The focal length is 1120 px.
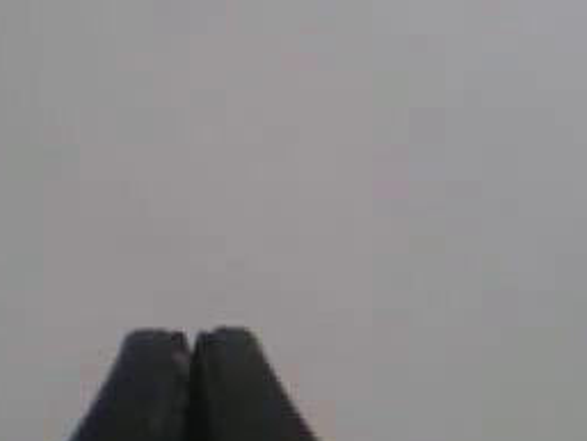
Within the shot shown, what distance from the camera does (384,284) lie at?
25.16 inches

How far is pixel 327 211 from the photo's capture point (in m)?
0.624

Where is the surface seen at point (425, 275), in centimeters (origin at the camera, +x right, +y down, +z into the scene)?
(7.3, 3.0, 64.0)

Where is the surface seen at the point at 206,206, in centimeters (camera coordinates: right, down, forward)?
(-4.7, -0.7, 61.7)

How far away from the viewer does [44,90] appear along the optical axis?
59.1cm

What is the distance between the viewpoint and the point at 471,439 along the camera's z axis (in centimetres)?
66.9

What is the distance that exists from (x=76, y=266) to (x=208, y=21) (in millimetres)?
153

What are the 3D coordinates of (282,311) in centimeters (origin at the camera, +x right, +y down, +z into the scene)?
(-0.7, 5.0, 63.6)

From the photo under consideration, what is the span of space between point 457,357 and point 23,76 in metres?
0.287

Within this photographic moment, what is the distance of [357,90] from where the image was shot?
0.608 m

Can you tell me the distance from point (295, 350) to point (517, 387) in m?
0.127

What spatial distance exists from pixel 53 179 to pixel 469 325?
0.245 metres

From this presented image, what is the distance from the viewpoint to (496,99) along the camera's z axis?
0.615 meters

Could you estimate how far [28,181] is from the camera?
1.977 feet

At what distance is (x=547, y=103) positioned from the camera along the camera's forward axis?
61.8cm

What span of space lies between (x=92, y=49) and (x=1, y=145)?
0.236 feet

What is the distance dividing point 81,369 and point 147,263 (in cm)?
7.1

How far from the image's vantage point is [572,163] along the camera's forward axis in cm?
62.9
